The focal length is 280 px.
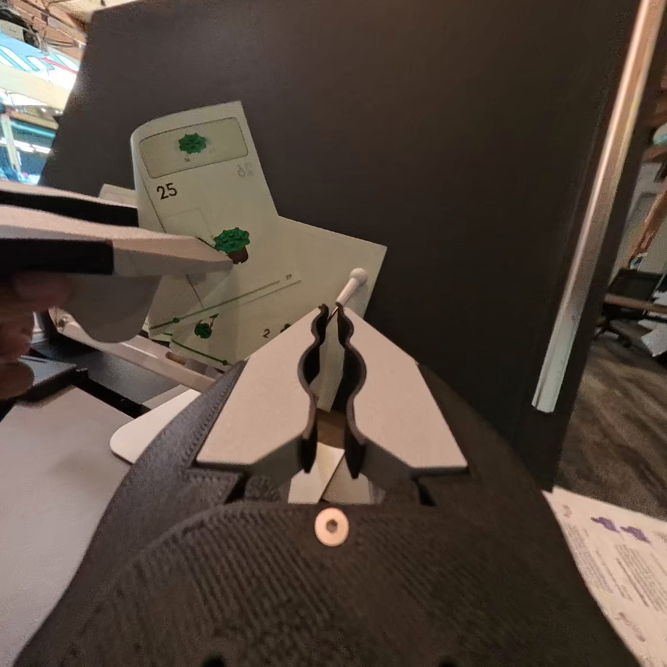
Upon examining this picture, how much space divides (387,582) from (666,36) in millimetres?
233

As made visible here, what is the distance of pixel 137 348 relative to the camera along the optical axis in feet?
0.615

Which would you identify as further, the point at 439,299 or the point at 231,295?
the point at 231,295

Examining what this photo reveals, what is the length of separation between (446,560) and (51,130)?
6.989m

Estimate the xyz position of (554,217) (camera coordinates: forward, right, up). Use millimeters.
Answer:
(132, 104, 54)

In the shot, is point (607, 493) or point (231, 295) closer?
point (231, 295)

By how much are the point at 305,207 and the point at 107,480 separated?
291mm

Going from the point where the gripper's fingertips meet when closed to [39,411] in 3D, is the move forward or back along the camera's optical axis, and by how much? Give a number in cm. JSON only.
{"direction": "forward", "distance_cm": 16.0}

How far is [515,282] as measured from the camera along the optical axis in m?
0.135

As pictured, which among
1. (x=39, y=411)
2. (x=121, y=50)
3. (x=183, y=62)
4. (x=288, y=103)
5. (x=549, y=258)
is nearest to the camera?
(x=549, y=258)

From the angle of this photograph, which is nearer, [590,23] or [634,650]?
[590,23]

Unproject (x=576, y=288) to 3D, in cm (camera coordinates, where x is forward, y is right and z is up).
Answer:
(12.6, 11.0, 2.0)

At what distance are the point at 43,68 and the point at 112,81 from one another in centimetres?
687.7

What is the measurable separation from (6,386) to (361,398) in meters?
0.170

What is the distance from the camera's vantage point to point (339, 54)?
0.594 ft

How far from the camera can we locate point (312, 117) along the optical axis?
0.601ft

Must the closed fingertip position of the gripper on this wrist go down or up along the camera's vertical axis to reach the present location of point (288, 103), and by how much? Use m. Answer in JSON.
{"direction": "up", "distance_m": 0.141}

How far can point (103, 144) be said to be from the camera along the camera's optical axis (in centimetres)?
24.8

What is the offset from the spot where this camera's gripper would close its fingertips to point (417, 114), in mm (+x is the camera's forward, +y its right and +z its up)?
(8, 48, 111)

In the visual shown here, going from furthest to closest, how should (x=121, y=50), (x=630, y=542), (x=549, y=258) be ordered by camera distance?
(x=630, y=542), (x=121, y=50), (x=549, y=258)

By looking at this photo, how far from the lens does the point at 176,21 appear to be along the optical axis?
234mm

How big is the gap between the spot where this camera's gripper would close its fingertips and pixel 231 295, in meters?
0.067

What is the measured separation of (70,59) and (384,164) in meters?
7.423

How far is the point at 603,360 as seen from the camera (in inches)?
124.17

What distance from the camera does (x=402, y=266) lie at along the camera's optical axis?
154 mm

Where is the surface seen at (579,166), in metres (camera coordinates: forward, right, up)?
(0.130, 0.115, 0.078)

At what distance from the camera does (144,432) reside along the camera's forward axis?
30.3 centimetres
